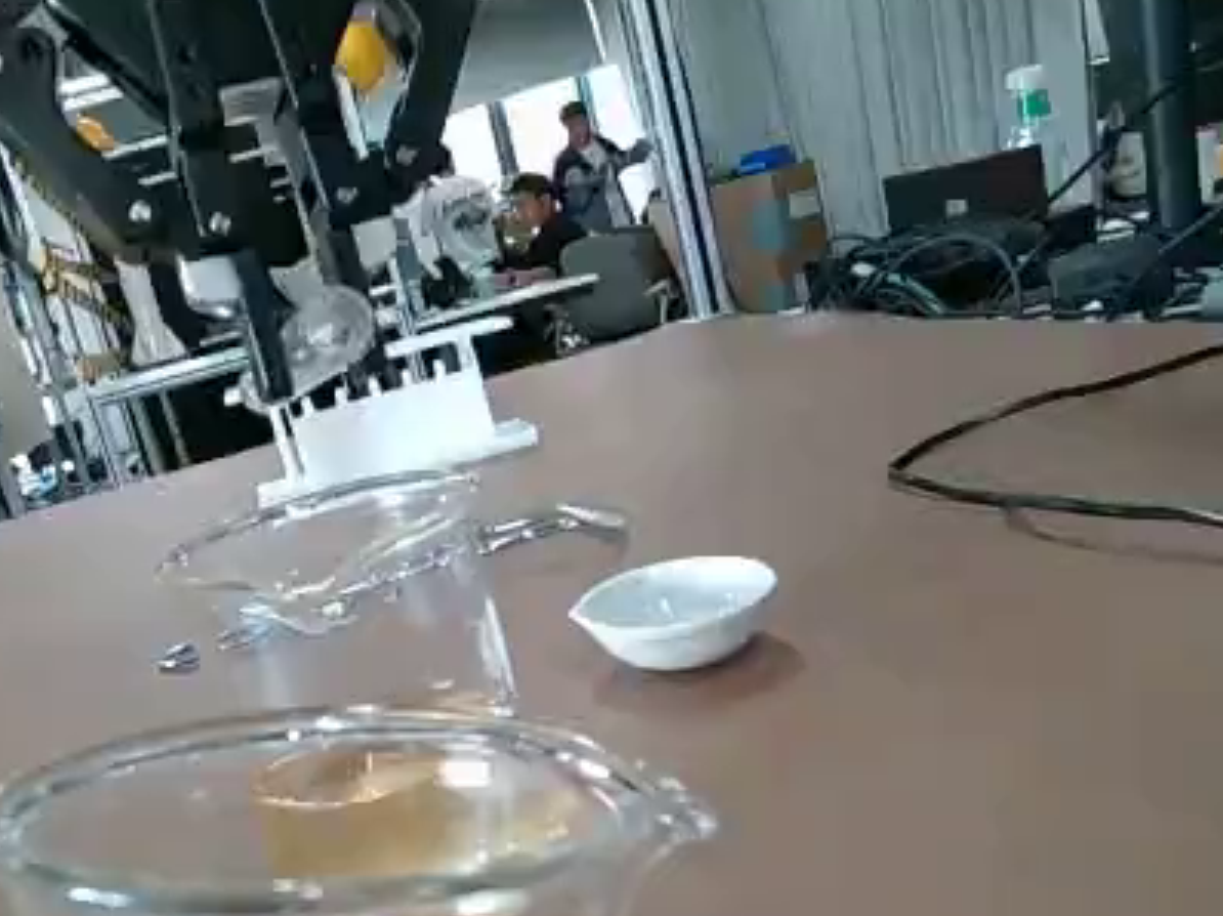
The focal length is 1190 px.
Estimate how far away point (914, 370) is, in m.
0.80
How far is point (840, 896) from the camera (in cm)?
25.7
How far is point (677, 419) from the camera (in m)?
0.85
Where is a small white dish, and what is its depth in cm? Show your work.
Location: (668, 616)
Edge pixels: (570, 613), (760, 613)
Size in pixels = 760 - 570 = 190 px
Physical size ≈ 6.5 cm
Distance = focal length * physical size / size in pixels = 1190 * 6.5 / 190 = 40.7 cm
